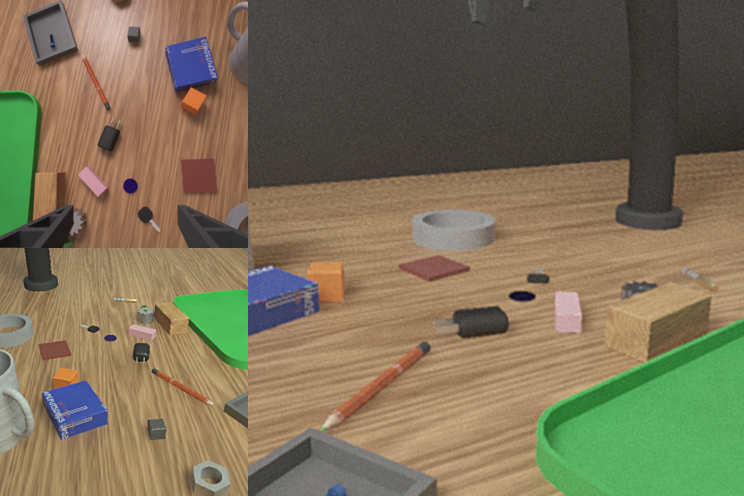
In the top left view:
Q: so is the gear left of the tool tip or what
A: yep
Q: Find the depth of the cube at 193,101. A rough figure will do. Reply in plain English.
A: The cube at 193,101 has a depth from the camera of 35 centimeters.
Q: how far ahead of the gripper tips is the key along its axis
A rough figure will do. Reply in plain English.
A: In the pointing direction, the distance still to close between the jaws and the key is 23 centimeters.
